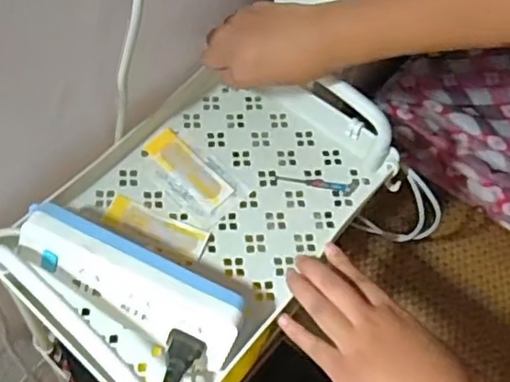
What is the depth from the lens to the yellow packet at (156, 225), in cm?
52.2
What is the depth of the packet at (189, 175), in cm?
55.6
